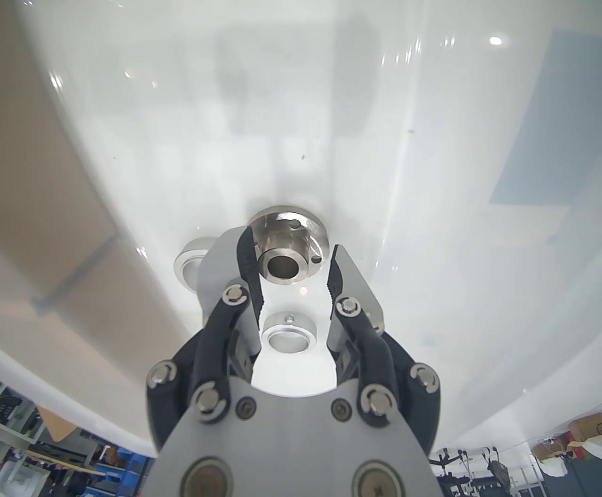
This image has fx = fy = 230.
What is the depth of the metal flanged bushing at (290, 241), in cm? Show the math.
Actual size: about 4.6 cm
Edge pixels: (282, 206), (299, 281)
Apparent size = sqrt((299 - 282)^2 + (281 - 206)^2) = 77 px
Distance = focal length * actual size / apparent size = 230 * 4.6 / 77 = 13.7 cm
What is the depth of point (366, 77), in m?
0.094
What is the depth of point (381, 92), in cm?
9.7
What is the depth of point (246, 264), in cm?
11.3
